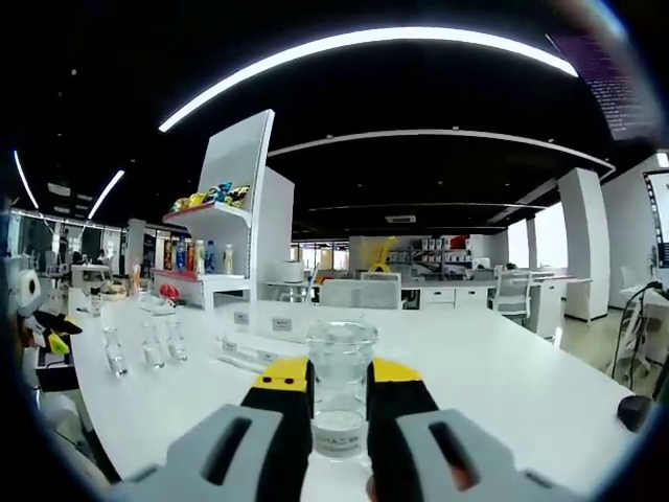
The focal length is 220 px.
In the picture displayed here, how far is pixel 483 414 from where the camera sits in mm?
210

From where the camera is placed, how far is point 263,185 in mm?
3204

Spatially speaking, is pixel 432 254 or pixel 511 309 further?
pixel 432 254

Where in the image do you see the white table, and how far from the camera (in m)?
(503, 377), 0.301 m

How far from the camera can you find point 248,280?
3.901 feet

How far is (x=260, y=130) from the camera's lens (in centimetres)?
128.3

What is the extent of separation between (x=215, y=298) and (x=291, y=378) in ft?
4.590

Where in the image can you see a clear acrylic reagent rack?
[260, 338]

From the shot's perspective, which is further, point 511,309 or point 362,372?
point 511,309

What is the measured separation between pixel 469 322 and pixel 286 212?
355.3 centimetres

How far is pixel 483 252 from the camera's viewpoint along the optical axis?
517.2cm

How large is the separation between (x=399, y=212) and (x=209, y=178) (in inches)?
182.93

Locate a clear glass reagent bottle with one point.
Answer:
[340,371]

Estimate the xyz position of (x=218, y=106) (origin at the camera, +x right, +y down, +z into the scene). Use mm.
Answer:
(-1592, -1858, 2024)

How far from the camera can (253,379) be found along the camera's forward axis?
13.94 inches

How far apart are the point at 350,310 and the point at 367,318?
20.5cm

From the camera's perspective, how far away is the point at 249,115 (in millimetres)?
2327

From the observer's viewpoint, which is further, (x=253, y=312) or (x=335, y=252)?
(x=335, y=252)

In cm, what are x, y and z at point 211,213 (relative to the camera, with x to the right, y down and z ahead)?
(-72.6, -20.7, 104.7)

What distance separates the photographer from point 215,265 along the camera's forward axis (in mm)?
1262
